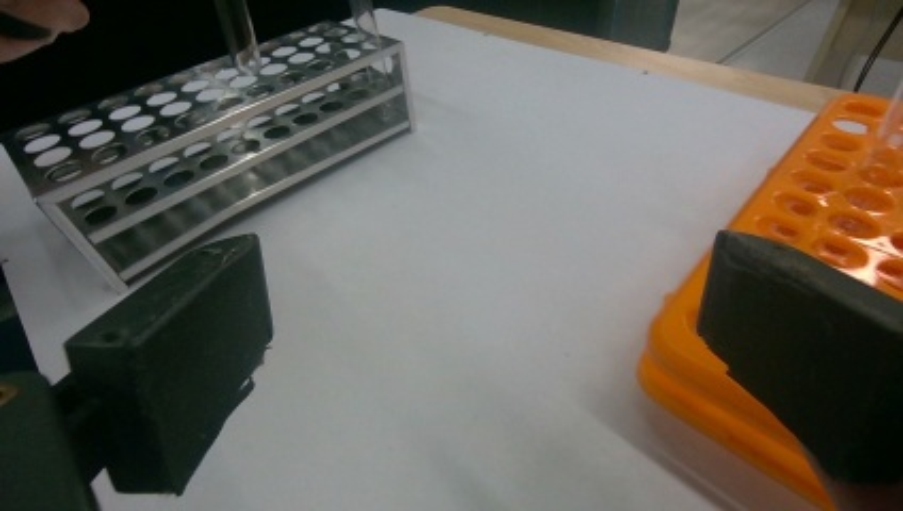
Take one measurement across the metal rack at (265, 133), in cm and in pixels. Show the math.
Physical size ≈ 24.0 cm
Opposite edges: (50, 217), (407, 91)
Size in pixels = √((407 - 50)² + (217 - 91)²) = 379 px
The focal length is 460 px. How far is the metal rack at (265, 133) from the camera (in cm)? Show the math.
Depth = focal length × physical size / size in pixels = 460 × 24.0 / 379 = 29.1 cm
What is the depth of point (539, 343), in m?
0.226
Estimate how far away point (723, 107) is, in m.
0.373
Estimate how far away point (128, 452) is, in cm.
6.0
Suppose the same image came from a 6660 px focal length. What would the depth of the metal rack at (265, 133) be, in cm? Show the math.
Depth = focal length × physical size / size in pixels = 6660 × 24.0 / 379 = 421.7 cm
